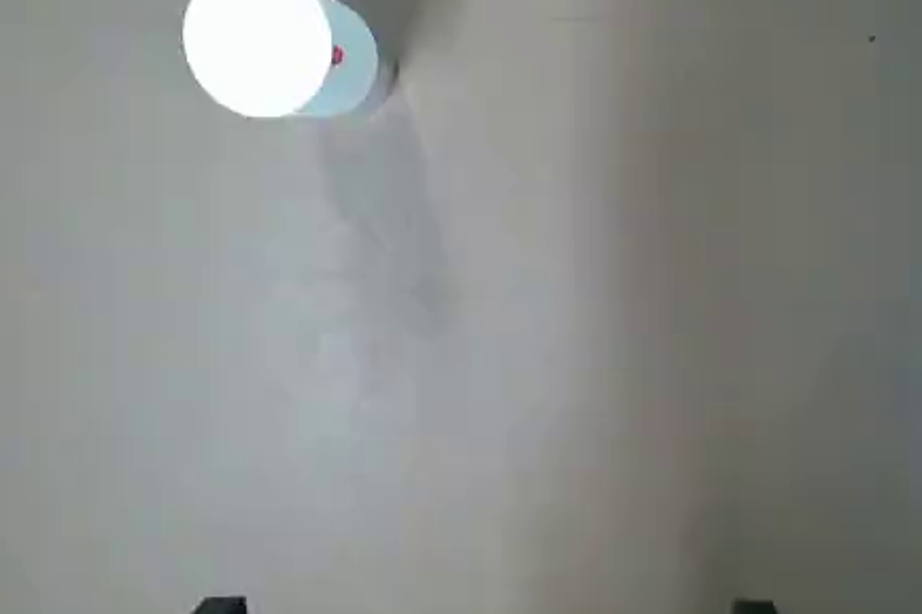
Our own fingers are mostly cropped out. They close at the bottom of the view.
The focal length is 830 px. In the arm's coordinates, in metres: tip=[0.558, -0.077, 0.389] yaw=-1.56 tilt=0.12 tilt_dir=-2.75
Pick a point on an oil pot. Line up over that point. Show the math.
Oil pot: at (262, 37)
Where the gripper would land: (508, 279)
Gap right in the image ≈ -0.096 m
Gap up in the image ≈ 0.128 m
Image right, in the arm's axes = (cos(yaw), sin(yaw)) = (cos(-1.56), sin(-1.56)) = (0.011, -1.000)
Image up, in the arm's axes = (-sin(yaw), cos(yaw)) = (1.000, 0.011)
Move = gap right · image right + gap up · image up = -0.096 · (0.011, -1.000) + 0.128 · (1.000, 0.011) = (0.127, 0.097) m
New position = tip + move = (0.558, -0.077) + (0.127, 0.097) = (0.685, 0.020) m
Distance to move = √(0.127² + 0.097²) = 0.160 m
Lined up before moving (within 0.02 m)? 0.160 ≥ 0.02, so no
